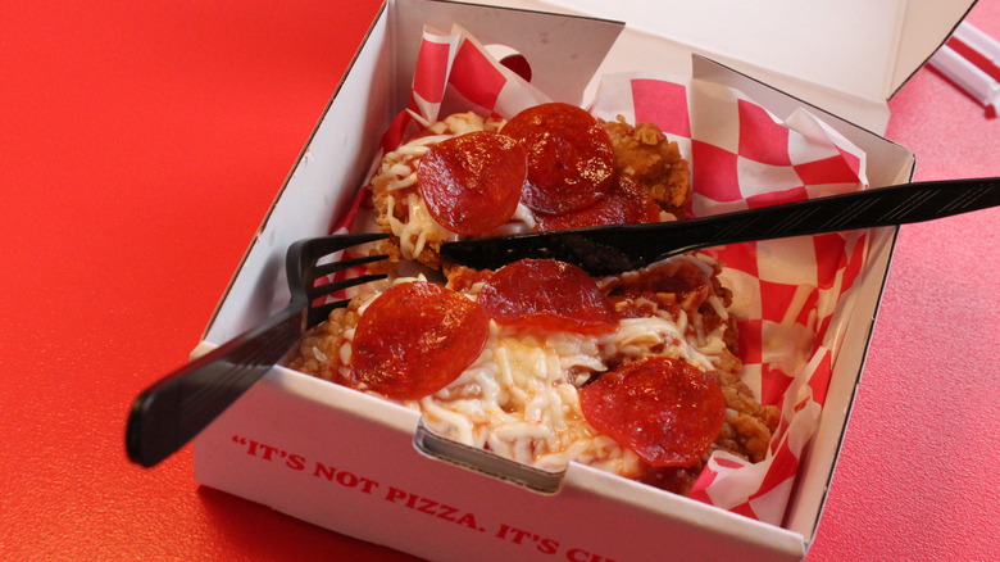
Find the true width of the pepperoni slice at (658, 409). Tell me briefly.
Something like 4.2 centimeters.
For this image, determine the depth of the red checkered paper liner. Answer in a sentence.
I'd estimate 48.3 centimeters.
